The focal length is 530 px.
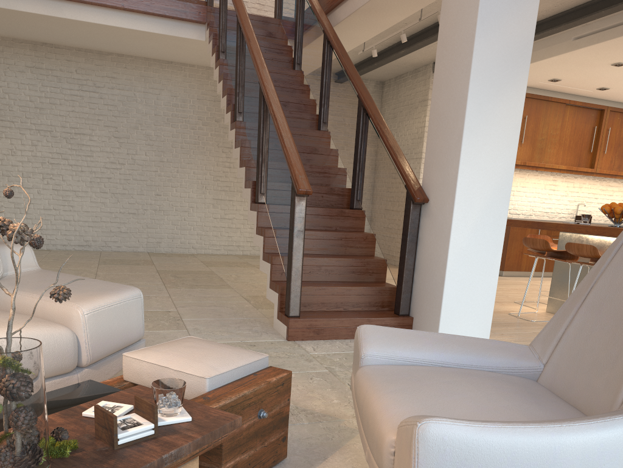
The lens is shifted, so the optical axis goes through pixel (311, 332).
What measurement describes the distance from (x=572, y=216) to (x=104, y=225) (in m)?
7.84

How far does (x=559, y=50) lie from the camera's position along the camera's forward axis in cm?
623

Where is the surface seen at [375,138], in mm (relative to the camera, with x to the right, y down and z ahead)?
(539, -1631, 4457)

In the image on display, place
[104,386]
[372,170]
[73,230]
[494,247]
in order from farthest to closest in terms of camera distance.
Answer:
[73,230] > [372,170] > [494,247] > [104,386]

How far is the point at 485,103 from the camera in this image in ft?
11.3

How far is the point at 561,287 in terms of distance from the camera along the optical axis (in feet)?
17.6

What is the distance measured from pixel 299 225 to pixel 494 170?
136cm

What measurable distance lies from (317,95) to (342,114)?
80 cm

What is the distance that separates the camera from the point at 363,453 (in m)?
2.14

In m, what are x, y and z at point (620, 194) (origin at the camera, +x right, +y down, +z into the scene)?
(5.54, -2.49, 9.52)

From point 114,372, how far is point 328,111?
398 centimetres

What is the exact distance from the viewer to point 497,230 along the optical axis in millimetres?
3707

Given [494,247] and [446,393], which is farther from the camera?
[494,247]

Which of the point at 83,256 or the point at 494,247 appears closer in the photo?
the point at 494,247

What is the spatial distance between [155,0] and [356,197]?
394 cm

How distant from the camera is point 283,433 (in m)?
2.00

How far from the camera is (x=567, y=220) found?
365 inches

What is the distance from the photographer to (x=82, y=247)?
26.9 feet

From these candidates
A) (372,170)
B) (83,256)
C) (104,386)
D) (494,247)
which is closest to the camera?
(104,386)

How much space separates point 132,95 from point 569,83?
6.34 metres

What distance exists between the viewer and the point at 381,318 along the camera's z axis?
397cm

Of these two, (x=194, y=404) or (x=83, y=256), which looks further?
(x=83, y=256)

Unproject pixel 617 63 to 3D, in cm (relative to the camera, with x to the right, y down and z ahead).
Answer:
(368, -323, 638)
